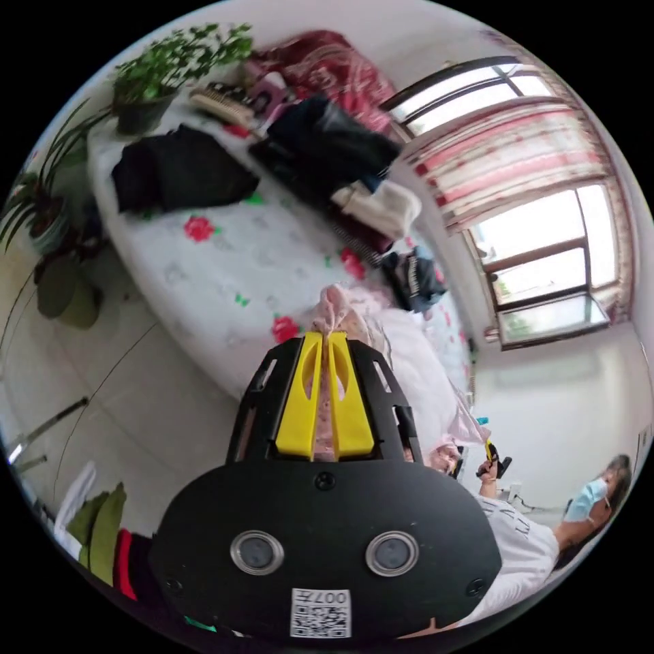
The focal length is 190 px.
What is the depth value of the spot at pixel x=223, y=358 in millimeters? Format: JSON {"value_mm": 386}
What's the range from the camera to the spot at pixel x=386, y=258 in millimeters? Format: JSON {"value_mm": 878}
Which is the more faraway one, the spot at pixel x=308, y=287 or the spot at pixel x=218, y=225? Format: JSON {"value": "spot at pixel x=308, y=287"}
